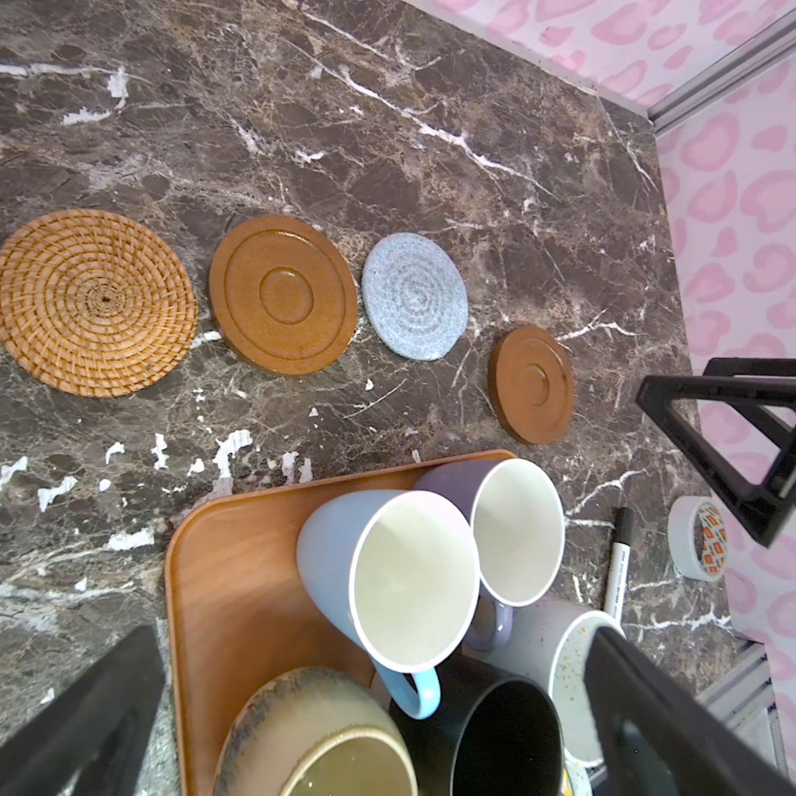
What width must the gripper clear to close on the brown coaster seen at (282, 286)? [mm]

Approx. 107 millimetres

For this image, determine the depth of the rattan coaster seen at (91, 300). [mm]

Approx. 263 millimetres

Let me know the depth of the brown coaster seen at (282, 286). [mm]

Approx. 322 millimetres

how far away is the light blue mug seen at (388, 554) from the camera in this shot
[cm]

Approx. 29.0 centimetres

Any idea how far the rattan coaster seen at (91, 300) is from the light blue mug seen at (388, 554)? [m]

Approx. 0.232 metres

